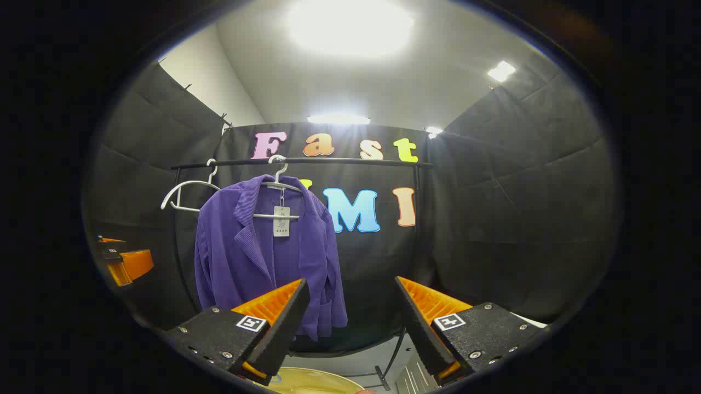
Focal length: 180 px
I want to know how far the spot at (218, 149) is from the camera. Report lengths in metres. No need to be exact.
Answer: 1.08 metres.
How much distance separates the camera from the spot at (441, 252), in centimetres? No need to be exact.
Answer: 92 centimetres.
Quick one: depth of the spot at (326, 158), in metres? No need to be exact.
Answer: 0.48 metres.
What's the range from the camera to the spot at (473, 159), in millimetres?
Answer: 809 millimetres.
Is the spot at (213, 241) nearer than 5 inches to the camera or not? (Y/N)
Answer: N.
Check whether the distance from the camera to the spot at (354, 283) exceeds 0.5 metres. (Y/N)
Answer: Y.
